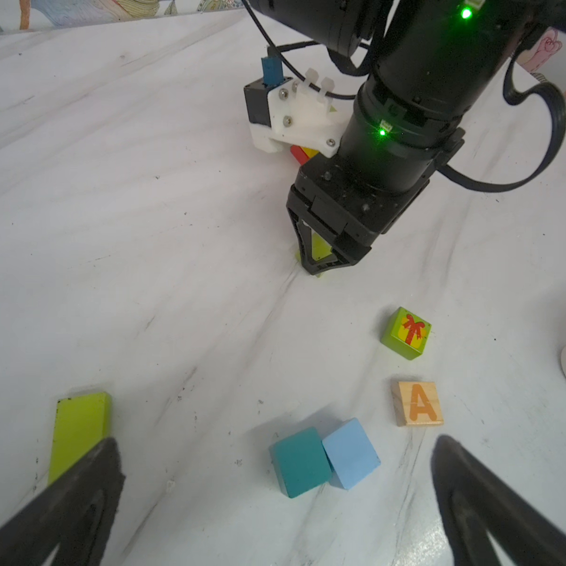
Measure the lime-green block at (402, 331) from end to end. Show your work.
Physical size ≈ 3.3 cm
Edges: (388, 323), (425, 344)
Size in the image = √((425 − 388)² + (344 − 323)²) = 43 px
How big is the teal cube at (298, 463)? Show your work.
Physical size ≈ 3.2 cm
Edges: (276, 473), (325, 452)
Size in the image = √((325 − 276)² + (473 − 452)²) = 53 px
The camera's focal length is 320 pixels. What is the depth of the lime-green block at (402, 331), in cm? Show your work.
Distance = focal length × physical size ÷ size in the image = 320 × 3.3 ÷ 43 = 24.6 cm
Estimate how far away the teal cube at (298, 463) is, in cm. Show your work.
Distance = focal length × physical size ÷ size in the image = 320 × 3.2 ÷ 53 = 19.3 cm
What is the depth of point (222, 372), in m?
0.246
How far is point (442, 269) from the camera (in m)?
0.318
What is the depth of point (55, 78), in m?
0.375
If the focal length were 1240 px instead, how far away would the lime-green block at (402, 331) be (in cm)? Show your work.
Distance = focal length × physical size ÷ size in the image = 1240 × 3.3 ÷ 43 = 95.2 cm
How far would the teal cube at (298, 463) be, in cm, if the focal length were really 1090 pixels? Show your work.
Distance = focal length × physical size ÷ size in the image = 1090 × 3.2 ÷ 53 = 65.8 cm
